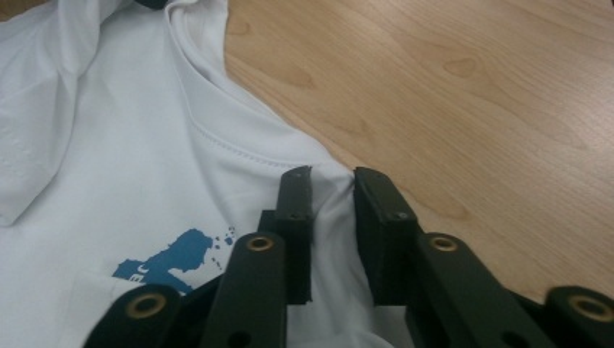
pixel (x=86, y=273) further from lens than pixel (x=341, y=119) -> no
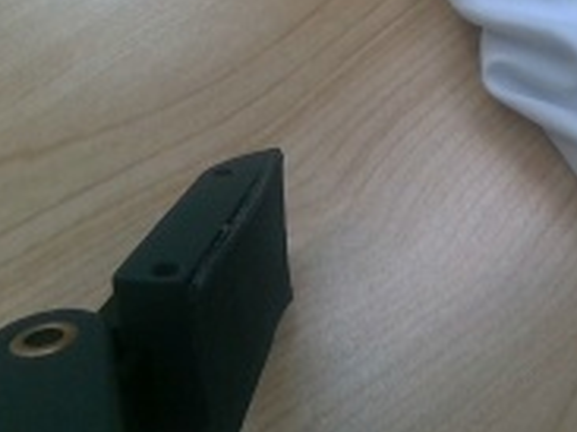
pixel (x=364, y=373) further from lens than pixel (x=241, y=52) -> no
